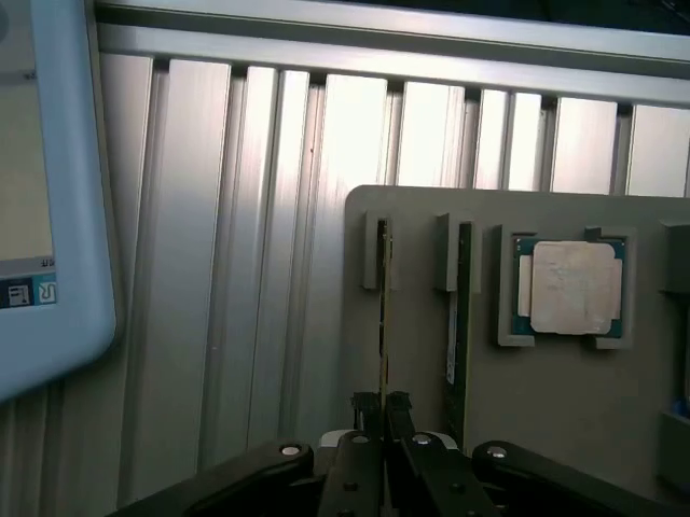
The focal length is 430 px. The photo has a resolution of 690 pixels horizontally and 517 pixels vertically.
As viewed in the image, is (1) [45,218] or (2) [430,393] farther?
(2) [430,393]

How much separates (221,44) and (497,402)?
0.23 metres

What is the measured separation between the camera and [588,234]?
0.21 m

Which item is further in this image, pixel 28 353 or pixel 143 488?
pixel 143 488

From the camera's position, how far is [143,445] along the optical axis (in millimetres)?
214

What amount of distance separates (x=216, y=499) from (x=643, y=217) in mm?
232

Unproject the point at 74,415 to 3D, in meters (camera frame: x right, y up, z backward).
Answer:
(-0.137, -0.077, -0.214)

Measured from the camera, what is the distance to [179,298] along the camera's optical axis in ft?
0.70

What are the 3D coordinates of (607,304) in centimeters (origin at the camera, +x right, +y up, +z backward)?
(12.5, -1.9, -19.9)

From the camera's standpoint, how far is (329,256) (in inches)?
8.48

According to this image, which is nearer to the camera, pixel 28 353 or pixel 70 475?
pixel 28 353

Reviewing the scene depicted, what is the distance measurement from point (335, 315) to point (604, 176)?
157mm

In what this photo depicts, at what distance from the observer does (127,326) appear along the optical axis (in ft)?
0.70

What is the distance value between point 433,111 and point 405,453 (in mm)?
174

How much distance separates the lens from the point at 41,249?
0.18 metres

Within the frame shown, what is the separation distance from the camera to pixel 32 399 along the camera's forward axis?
0.703 ft

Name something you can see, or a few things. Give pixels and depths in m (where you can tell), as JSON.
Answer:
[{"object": "square silver processor chip", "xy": [571, 285], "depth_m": 0.198}, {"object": "ram", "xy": [383, 312]}]

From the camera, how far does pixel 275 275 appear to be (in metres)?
0.21
